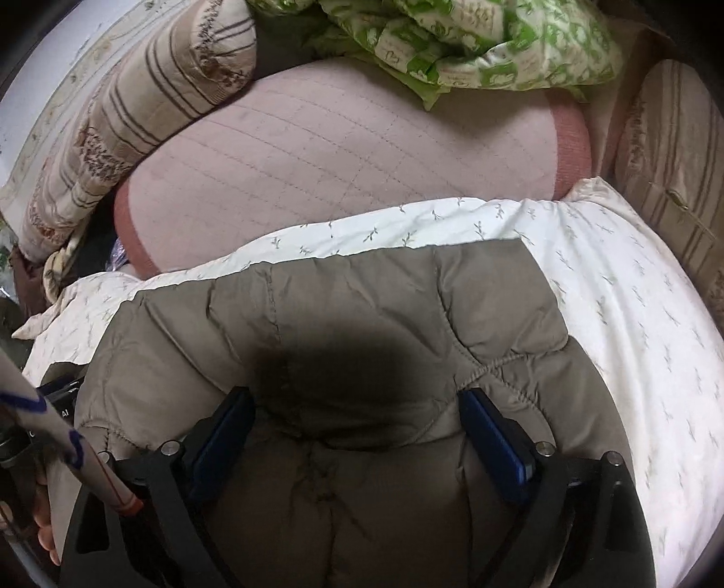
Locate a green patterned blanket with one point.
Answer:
(474,40)

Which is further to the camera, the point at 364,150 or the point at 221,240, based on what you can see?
the point at 221,240

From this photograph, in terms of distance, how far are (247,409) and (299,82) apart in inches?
15.07

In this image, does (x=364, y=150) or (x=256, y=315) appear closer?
(x=256, y=315)

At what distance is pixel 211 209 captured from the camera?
32.8 centimetres

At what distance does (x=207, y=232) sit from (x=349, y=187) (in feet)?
0.696

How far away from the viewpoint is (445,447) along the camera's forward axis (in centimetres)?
10.5

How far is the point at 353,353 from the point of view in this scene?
4.65 inches

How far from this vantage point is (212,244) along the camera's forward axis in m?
0.360

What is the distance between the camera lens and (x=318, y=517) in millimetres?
84

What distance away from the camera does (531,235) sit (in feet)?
0.832

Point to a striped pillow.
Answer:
(670,158)

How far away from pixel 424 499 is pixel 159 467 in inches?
3.54

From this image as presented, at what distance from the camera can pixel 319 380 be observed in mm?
118

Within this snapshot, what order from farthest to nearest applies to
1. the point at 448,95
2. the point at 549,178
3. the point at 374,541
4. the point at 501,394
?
the point at 549,178, the point at 448,95, the point at 501,394, the point at 374,541

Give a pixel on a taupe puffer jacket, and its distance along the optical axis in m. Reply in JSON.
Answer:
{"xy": [362, 307], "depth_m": 0.121}

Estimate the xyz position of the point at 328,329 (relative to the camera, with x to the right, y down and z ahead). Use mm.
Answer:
(-12, 7, 120)

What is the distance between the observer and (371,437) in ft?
0.375

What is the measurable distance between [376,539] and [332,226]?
314 mm

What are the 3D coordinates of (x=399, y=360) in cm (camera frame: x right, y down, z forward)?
(1.8, 2.1, 11.6)
